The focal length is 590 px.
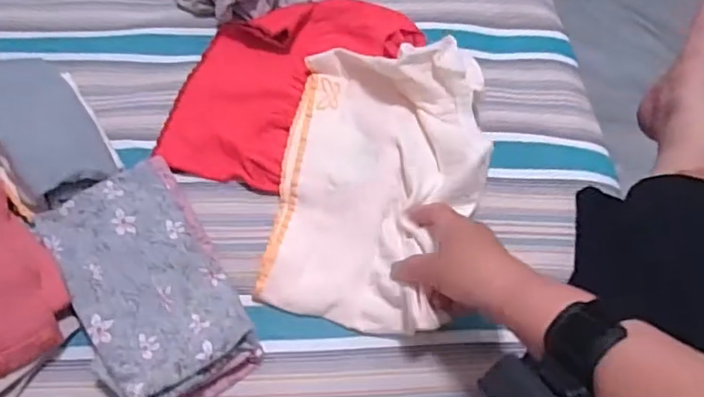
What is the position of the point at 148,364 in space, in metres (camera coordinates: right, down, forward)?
(-0.154, 0.124, 0.446)

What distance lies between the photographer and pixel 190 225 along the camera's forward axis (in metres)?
0.526

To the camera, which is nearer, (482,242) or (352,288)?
(482,242)

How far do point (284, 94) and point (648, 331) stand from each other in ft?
1.332

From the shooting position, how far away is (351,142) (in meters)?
0.578

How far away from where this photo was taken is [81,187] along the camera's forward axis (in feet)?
1.679

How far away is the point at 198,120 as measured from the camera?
0.592m

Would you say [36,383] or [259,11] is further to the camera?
[259,11]

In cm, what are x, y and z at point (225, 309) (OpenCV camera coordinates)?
(-10.1, 8.8, 47.3)

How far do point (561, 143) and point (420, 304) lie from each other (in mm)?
284

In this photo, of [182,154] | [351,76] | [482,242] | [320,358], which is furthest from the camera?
[351,76]

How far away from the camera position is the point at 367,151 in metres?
0.571

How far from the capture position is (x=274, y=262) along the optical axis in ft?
1.715

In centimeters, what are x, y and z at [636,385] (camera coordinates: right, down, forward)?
(14.6, 9.6, 32.3)

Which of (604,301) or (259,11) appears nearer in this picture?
(604,301)

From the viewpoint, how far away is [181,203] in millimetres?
539

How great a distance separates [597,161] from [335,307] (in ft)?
1.128

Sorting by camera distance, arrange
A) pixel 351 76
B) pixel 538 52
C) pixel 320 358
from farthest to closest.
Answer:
pixel 538 52 > pixel 351 76 > pixel 320 358

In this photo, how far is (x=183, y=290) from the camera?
1.592 ft

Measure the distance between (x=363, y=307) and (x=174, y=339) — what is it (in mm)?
159

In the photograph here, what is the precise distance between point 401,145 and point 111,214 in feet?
0.892

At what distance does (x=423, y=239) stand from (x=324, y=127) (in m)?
0.153

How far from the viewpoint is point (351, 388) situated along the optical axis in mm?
506
